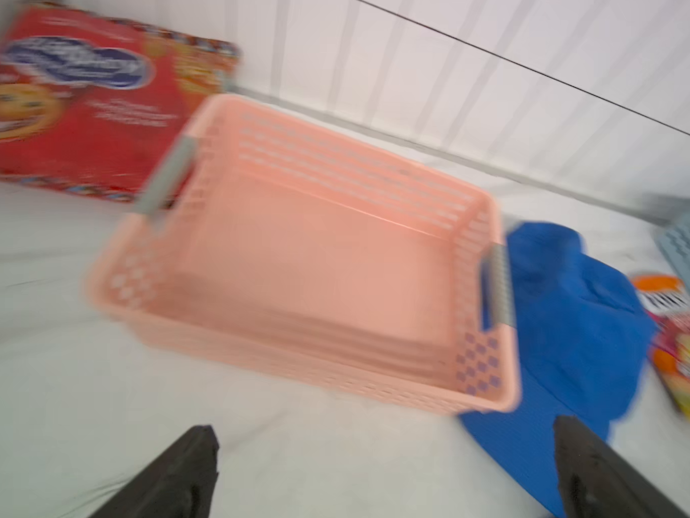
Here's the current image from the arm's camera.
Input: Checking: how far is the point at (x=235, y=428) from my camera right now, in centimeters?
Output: 26.0 centimeters
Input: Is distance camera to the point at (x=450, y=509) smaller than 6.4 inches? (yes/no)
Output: no
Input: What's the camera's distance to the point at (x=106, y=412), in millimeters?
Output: 244 millimeters
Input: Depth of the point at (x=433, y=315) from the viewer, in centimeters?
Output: 35.0 centimeters
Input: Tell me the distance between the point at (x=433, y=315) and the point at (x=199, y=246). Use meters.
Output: 0.234 meters
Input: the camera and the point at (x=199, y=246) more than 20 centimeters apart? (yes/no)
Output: yes
